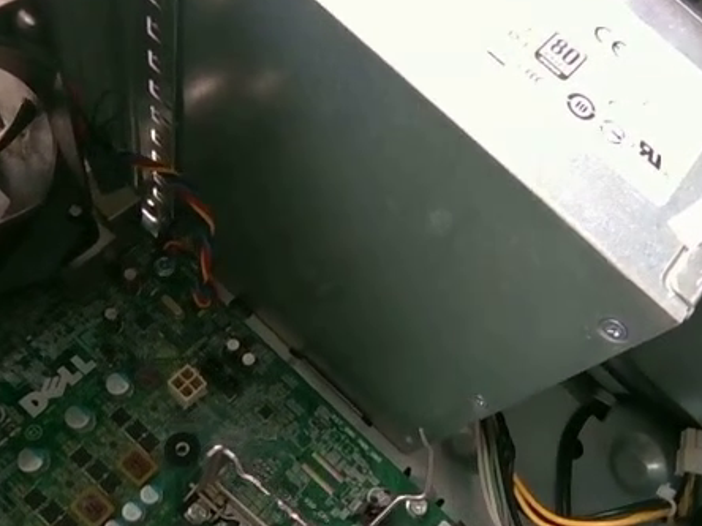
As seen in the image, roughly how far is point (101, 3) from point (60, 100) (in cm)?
5.0

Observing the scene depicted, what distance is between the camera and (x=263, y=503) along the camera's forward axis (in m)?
0.21

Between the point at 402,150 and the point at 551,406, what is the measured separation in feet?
0.57

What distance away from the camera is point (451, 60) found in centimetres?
12.4

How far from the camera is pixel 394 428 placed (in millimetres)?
231

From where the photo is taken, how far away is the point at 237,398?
0.734ft

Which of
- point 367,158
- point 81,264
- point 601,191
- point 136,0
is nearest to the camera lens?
point 601,191

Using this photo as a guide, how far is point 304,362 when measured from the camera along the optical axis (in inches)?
9.48

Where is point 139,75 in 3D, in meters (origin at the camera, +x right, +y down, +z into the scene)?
(-0.061, -0.054, 0.186)

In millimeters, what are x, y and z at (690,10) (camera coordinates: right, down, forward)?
(81, -60, 152)

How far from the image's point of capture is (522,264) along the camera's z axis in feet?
0.42

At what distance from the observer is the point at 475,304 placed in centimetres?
14.8

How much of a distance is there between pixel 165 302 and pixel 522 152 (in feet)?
0.51

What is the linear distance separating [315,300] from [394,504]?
80 mm

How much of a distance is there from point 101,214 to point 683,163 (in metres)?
0.17

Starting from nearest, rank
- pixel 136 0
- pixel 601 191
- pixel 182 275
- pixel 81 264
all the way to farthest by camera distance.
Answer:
1. pixel 601 191
2. pixel 136 0
3. pixel 81 264
4. pixel 182 275

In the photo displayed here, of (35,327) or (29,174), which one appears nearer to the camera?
(29,174)

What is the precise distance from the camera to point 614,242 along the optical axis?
0.12m

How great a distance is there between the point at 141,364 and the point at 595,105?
0.553ft

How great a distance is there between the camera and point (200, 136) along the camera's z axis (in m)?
0.19

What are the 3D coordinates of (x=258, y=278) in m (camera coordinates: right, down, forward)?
(-0.033, 0.006, 0.225)

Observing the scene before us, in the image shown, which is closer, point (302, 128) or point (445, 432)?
point (302, 128)

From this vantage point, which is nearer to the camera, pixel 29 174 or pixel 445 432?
pixel 29 174
